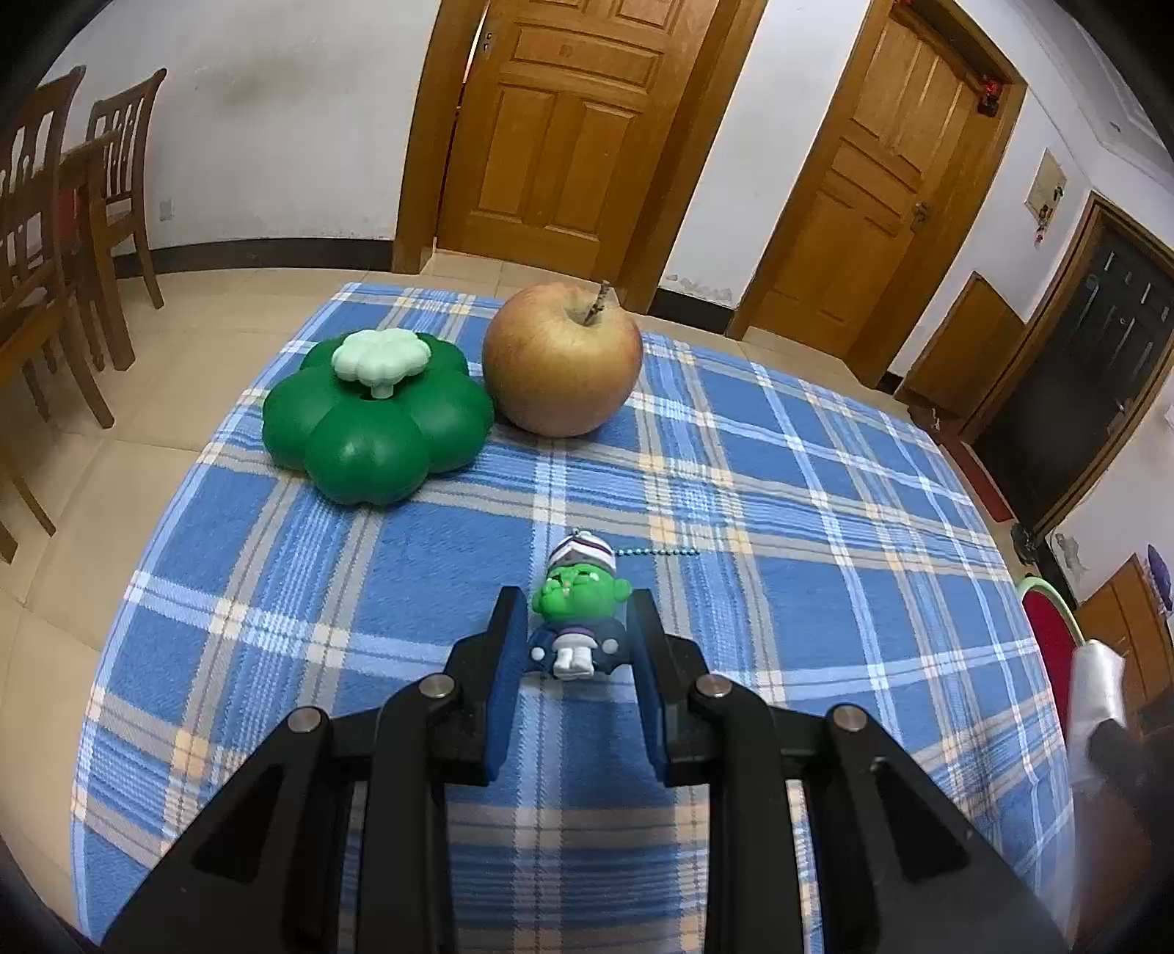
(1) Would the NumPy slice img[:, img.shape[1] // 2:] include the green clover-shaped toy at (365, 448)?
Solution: no
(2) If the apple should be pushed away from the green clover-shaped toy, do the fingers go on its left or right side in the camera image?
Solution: left
